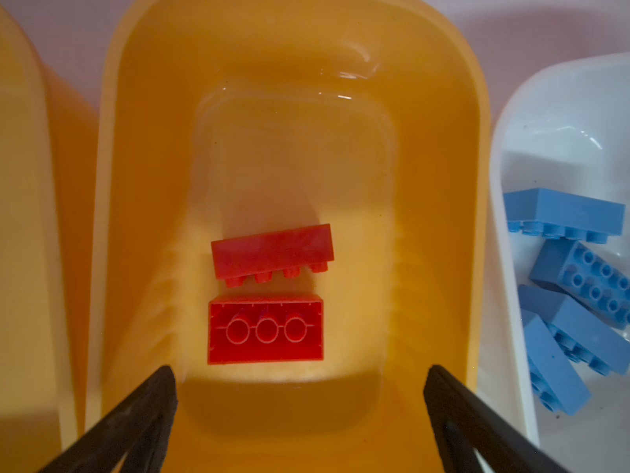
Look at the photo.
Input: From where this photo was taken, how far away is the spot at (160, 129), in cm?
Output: The spot at (160, 129) sits about 12.8 cm away.
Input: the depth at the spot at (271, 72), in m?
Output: 0.154 m, roughly.
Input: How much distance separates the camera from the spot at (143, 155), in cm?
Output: I'd say 11.6 cm.
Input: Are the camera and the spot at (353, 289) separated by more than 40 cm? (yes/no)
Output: No
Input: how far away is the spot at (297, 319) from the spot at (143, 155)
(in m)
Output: About 0.110 m.
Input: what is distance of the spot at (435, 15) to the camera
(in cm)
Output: The depth is 11.7 cm.
